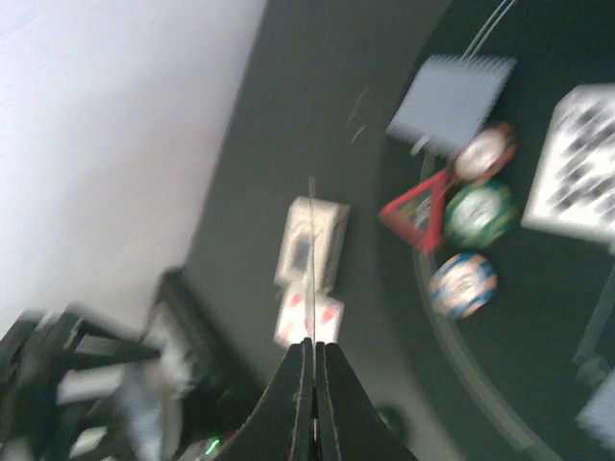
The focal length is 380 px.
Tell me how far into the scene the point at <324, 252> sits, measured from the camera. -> About 37.2 cm from the camera.
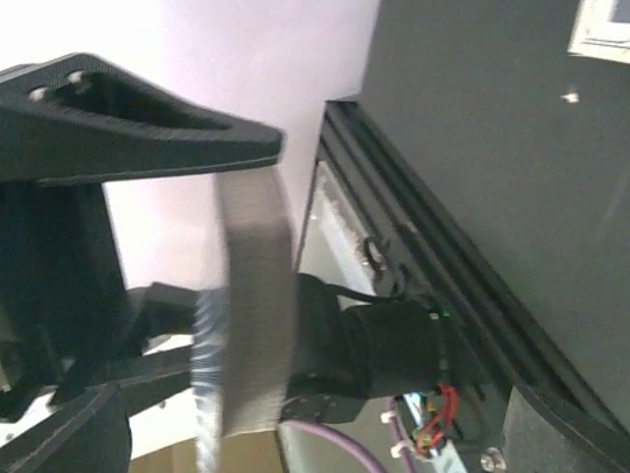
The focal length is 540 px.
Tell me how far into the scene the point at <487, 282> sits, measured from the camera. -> About 33.6 cm from the camera.
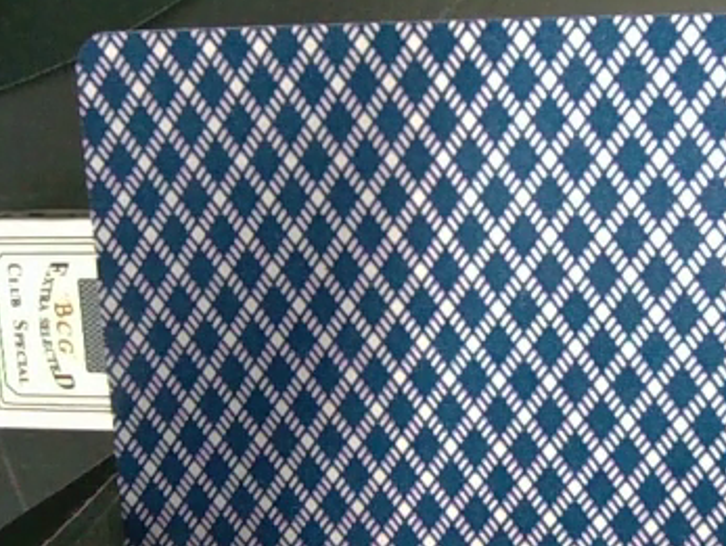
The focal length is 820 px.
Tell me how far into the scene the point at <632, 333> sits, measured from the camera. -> About 6.6 cm from the camera.
